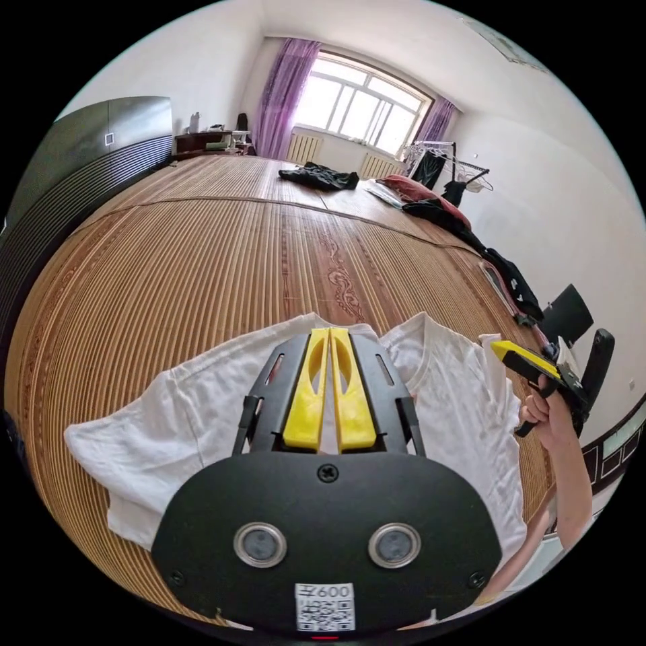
What's the distance to the spot at x=177, y=235 from the camera position (m)? Digits only.
0.358
Distance of the spot at x=170, y=428 from the lens (m)? Digits only.
0.174
Tell me the distance from the viewpoint to the spot at x=225, y=452. Answer in m. Digits only.
0.186
Tell me how far into the scene the spot at x=294, y=259 sits, measured from the camera. Answer in m. Digits only.
0.415
quick q: the spot at x=163, y=386 farther from cam than the spot at x=282, y=304?
no
What's the depth of the spot at x=235, y=418 in this frame (m)? Digits only.
0.213
Work out how far the spot at x=225, y=452 is from the spot at x=170, y=428. Answer in m. Digits only.
0.081
I want to know how far the spot at x=177, y=235 is from the spot at x=282, y=304. Answer in m. Digits only.
0.356
